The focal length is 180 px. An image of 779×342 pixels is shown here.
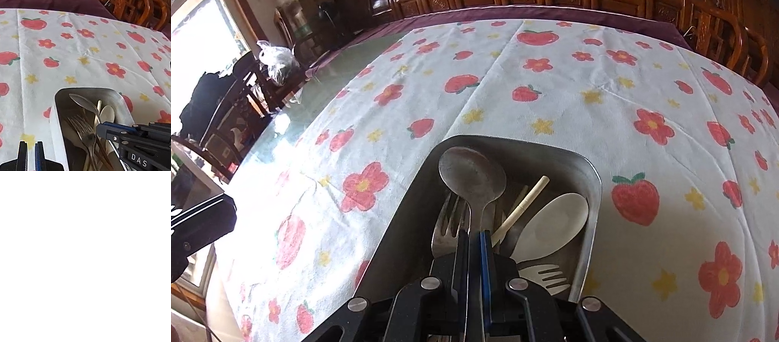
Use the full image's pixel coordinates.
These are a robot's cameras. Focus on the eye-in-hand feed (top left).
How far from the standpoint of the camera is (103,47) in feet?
1.73

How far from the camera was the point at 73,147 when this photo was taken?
0.25 m

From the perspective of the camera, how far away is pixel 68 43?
48.6 centimetres

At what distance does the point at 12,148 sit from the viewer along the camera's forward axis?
240mm

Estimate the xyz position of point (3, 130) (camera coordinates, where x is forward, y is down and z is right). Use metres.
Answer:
(0.255, 0.069, -0.123)

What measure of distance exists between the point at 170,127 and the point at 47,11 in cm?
55.4

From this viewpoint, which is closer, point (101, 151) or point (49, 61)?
point (101, 151)

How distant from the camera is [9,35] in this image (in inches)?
17.31

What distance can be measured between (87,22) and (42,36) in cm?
22.2

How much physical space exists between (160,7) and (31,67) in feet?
2.89

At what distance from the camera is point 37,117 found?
0.29 metres

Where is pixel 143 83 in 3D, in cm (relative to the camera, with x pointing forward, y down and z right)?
(46.4, -0.9, 15.2)

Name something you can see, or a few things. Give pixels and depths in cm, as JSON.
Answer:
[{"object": "metal tray", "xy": [122, 101], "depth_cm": 30.8}]

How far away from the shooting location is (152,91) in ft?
1.49

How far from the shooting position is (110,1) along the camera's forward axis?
3.786ft

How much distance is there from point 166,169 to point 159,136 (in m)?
0.09

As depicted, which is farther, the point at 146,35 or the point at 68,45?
the point at 146,35

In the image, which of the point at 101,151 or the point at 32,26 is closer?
the point at 101,151
